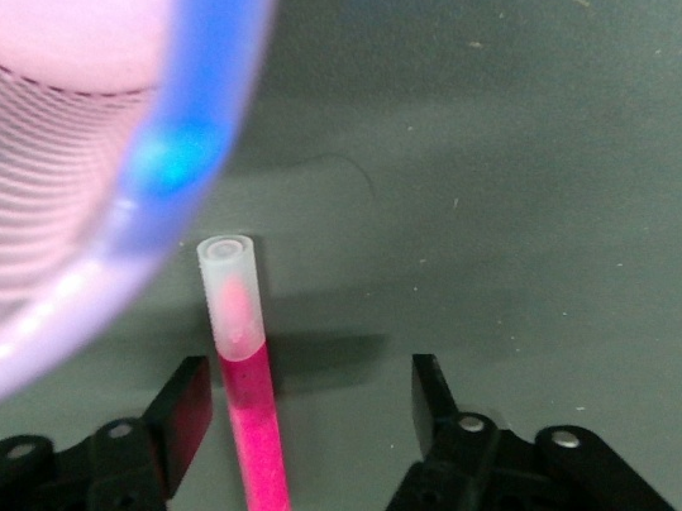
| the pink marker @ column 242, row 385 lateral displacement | 2.2 cm left |
